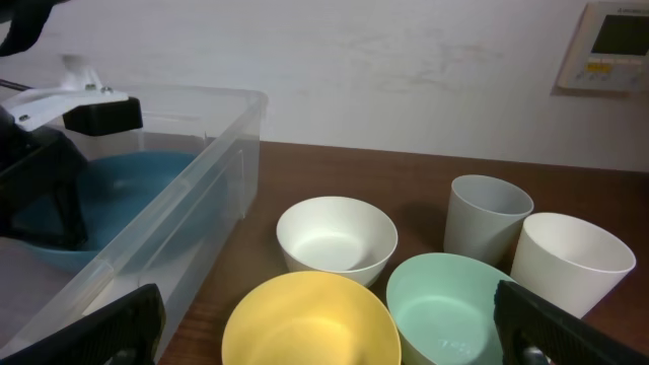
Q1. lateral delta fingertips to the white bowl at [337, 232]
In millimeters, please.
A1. 16 millimeters to the right

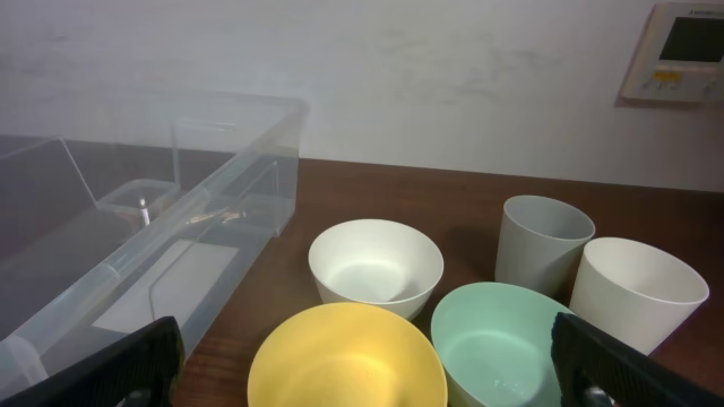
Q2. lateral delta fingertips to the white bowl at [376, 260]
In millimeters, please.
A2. 16 millimeters to the right

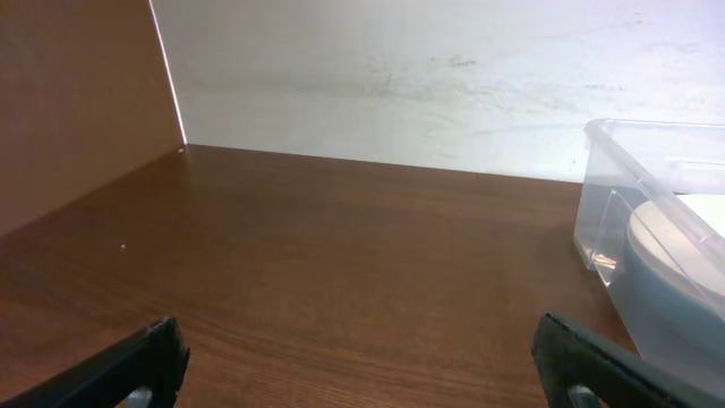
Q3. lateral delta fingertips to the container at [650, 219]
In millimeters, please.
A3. 211 millimeters to the right

